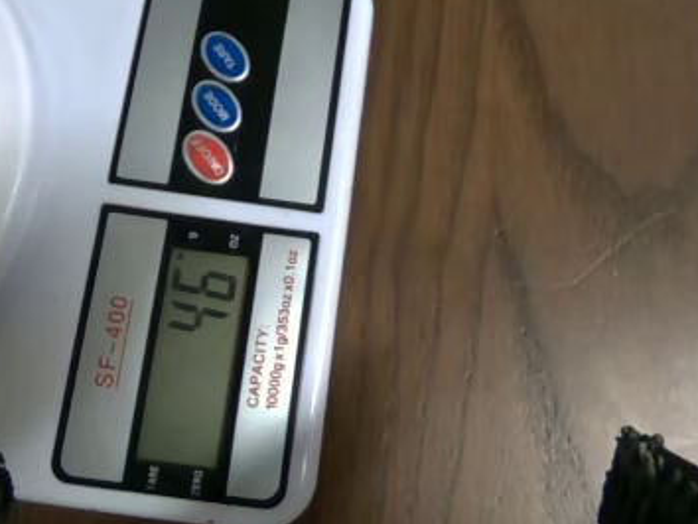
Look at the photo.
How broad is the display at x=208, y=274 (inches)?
Roughly 0.8 in.
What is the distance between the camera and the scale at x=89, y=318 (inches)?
Roughly 6.2 in.
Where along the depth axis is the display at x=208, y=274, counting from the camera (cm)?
Roughly 16.1 cm.
